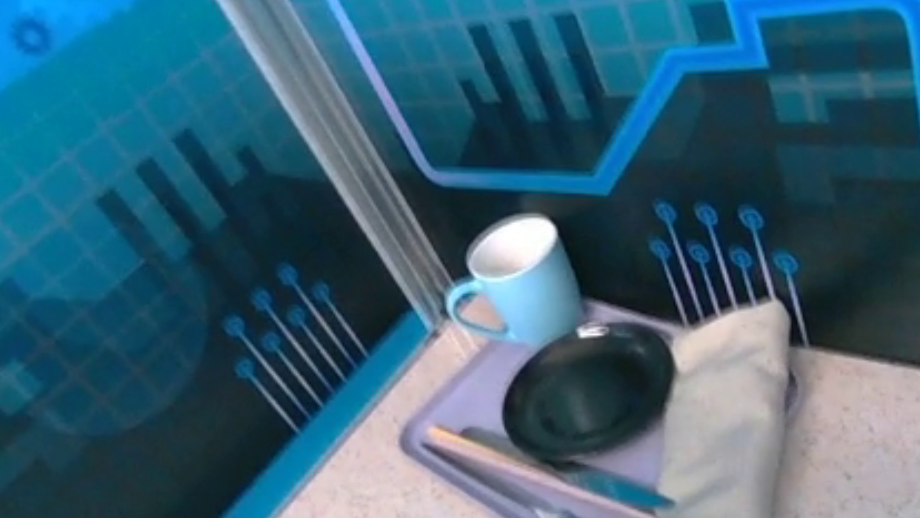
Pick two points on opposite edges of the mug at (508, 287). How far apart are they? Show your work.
True size ≈ 11.5 cm
Edges: (483, 231), (535, 347)
Apparent size = √((535 - 483)² + (347 - 231)²) = 127 px
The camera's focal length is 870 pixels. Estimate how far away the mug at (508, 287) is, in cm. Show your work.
Depth = focal length · true size / apparent size = 870 · 11.5 / 127 = 78.8 cm
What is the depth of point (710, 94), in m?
0.576
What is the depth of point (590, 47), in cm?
61.0
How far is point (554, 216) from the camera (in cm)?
77.0
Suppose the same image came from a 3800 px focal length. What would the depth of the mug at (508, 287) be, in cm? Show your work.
Depth = focal length · true size / apparent size = 3800 · 11.5 / 127 = 344.1 cm
